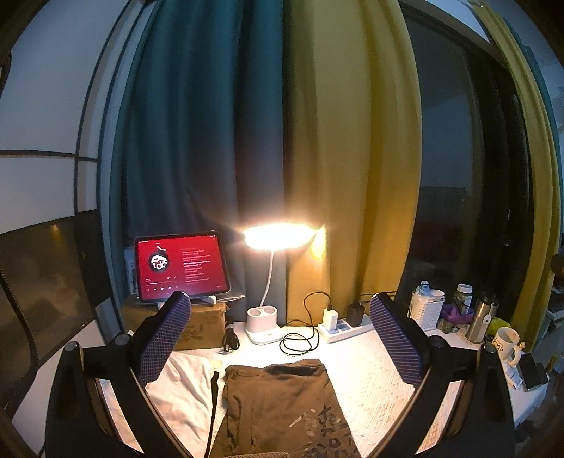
**Let me know the depth of the surface at (263,371).
A: 244 millimetres B: 144 millimetres C: 413 millimetres**
C

**Depth reading at the surface at (356,186)?
A: 860 millimetres B: 536 millimetres**
B

**camera to the surface at (403,153) distance pls
A: 480 millimetres B: 324 millimetres**
A

